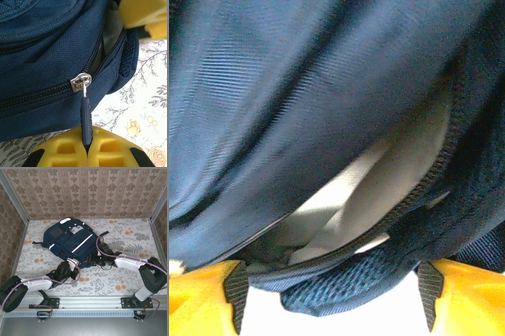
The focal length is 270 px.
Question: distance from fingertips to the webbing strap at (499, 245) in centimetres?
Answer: ~5.4 cm

